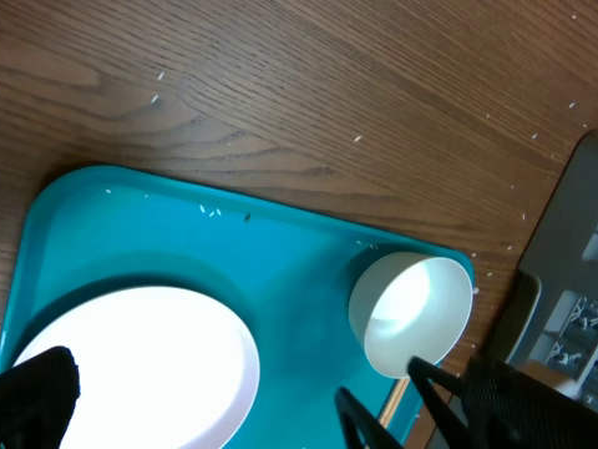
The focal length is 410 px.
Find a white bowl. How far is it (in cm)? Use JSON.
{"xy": [410, 306], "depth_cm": 39.8}
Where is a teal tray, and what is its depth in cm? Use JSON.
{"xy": [122, 232], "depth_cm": 27.8}
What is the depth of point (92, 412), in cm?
30.2
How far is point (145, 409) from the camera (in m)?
0.319
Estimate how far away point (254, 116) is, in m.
0.291
